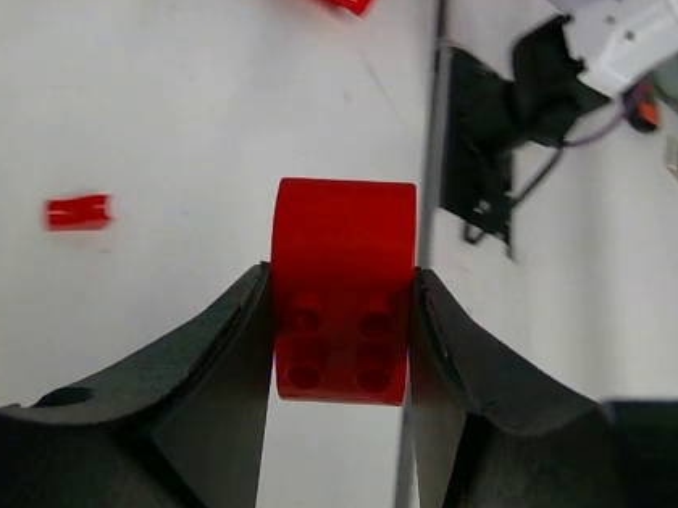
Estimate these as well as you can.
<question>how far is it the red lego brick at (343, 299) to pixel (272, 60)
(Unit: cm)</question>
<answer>It comes to 40.2 cm.</answer>
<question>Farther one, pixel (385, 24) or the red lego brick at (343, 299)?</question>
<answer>It would be pixel (385, 24).</answer>
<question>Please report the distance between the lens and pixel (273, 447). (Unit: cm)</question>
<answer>Approximately 40.6 cm.</answer>
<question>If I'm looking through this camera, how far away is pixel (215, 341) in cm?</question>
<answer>The camera is 9.9 cm from pixel (215, 341).</answer>
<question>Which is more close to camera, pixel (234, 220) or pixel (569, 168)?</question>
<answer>Should be pixel (234, 220).</answer>
